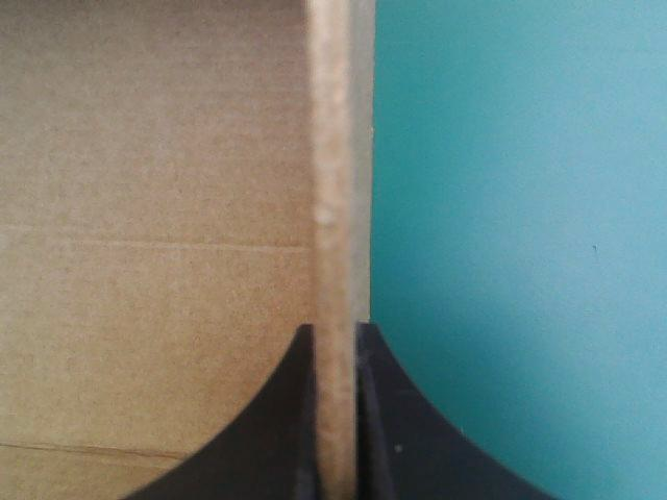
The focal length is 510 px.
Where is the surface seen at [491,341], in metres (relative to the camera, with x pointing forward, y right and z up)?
(0.372, 0.115, -0.083)

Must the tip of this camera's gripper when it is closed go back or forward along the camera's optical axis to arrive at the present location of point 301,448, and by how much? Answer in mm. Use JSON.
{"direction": "back", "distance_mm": 51}

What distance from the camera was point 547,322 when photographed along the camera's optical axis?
361 millimetres

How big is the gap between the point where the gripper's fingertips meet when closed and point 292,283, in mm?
57

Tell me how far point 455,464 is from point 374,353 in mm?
36

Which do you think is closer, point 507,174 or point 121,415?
point 121,415

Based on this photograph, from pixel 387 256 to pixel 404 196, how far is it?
5.4cm

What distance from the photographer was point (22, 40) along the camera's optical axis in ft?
0.569

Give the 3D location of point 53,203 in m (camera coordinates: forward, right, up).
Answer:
(0.183, -0.098, 0.008)

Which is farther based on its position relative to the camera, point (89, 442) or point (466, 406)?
point (466, 406)

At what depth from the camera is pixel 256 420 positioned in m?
0.079

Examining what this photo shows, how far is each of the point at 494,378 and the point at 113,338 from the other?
0.886 feet

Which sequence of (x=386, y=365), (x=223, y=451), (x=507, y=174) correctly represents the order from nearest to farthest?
(x=223, y=451) → (x=386, y=365) → (x=507, y=174)

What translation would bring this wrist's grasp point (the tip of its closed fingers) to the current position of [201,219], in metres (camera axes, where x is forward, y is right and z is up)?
(0.056, -0.046, 0.034)

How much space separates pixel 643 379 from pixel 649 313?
4.3 cm

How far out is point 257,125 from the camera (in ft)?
0.559

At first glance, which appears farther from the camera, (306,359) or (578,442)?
(578,442)

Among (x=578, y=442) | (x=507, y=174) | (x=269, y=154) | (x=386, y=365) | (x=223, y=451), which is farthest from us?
(x=507, y=174)

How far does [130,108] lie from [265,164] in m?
0.049

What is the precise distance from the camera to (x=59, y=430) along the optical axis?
194 millimetres

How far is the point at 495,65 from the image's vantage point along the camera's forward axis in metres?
0.439

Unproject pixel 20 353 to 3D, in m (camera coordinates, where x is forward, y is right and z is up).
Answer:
(0.193, -0.116, -0.048)

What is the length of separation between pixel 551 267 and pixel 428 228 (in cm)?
9.6

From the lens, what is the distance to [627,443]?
32.2 cm

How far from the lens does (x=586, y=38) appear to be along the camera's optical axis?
16.30 inches

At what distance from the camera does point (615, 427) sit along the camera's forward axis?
32.7cm

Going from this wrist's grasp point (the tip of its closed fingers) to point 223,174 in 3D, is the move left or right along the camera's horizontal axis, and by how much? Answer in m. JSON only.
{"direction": "left", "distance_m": 0.038}
